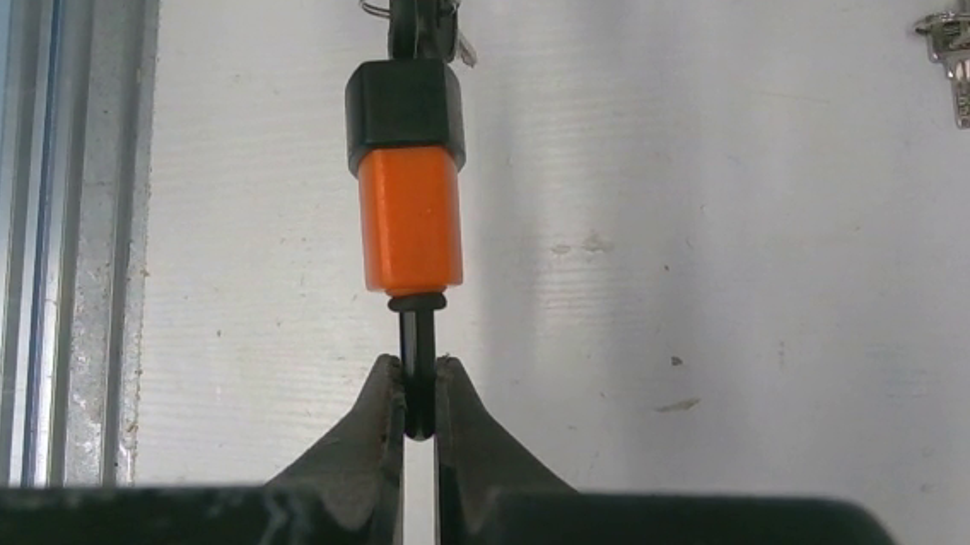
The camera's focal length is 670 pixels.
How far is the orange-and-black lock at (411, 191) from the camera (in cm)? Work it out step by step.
Real span ≈ 1.8 cm
Edge pixels: (361, 194), (457, 190)
Span in the image = sqrt((457 - 361)^2 + (194 - 190)^2) = 96 px
Distance from the camera = focal length * real span / span in the image = 670 * 1.8 / 96 = 12.6 cm
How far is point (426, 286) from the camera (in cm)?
12.0
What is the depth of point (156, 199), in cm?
30.7
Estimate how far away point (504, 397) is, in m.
0.262
